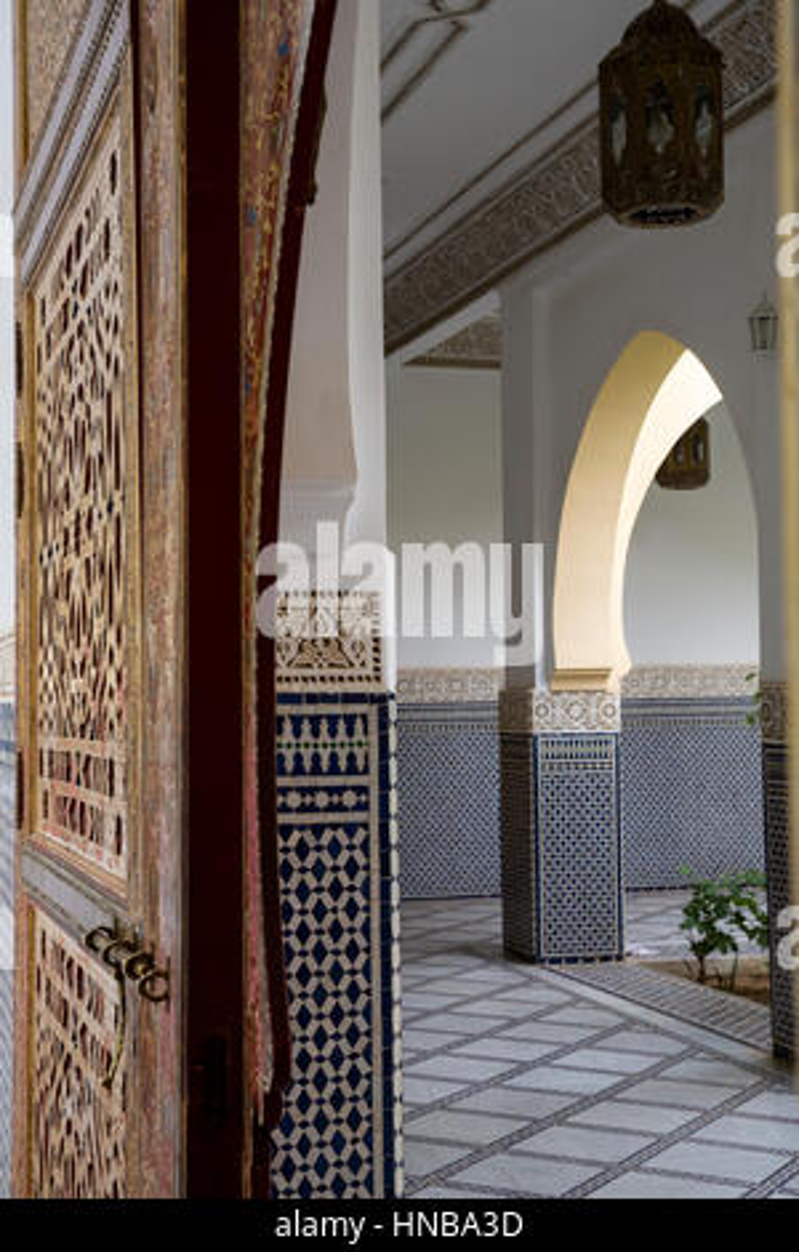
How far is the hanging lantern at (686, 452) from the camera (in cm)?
685.5
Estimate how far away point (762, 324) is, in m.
3.906
